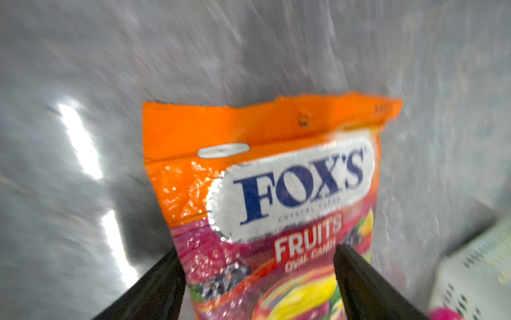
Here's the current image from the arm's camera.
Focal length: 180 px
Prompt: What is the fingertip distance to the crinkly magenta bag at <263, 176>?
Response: 0.045 m

